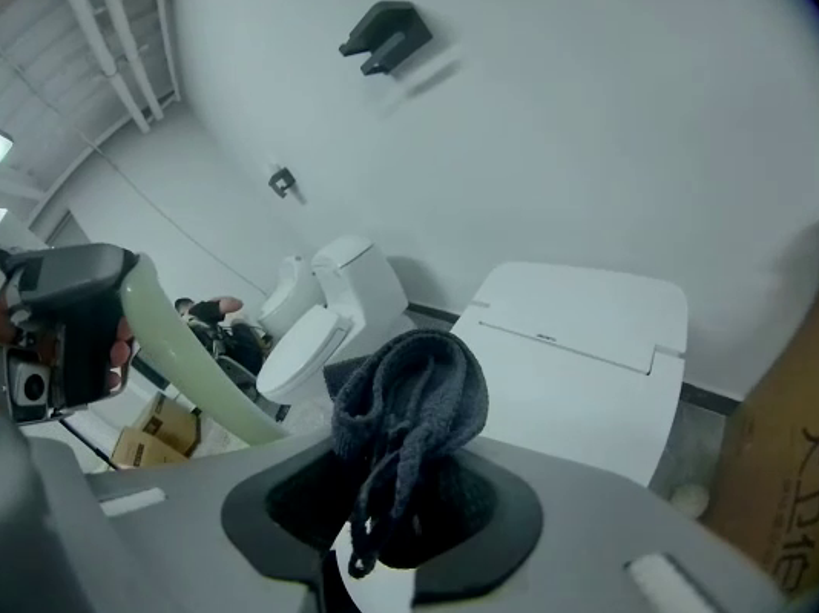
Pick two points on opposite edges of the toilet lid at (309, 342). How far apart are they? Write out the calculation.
Actual span ≈ 42.0 cm
Endpoints: (265, 394), (337, 312)
Apparent span = √((337 - 265)² + (394 - 312)²) = 109 px
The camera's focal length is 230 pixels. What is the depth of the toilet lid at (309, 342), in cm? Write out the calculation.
Depth = focal length · actual span / apparent span = 230 · 42.0 / 109 = 88.6 cm
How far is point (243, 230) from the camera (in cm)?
210.4
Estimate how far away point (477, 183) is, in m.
0.532
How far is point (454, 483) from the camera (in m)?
0.070
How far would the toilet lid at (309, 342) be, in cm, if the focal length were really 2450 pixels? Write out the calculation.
Depth = focal length · actual span / apparent span = 2450 · 42.0 / 109 = 944.0 cm
